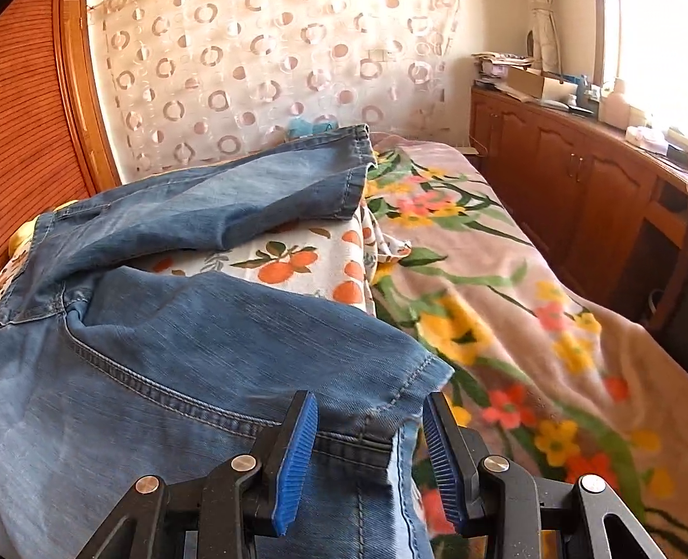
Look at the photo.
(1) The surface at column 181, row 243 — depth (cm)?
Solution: 23.6
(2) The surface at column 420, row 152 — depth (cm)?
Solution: 121.8
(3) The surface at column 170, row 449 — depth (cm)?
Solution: 12.3
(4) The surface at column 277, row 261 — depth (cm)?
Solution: 23.1
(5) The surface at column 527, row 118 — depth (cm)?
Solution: 124.1
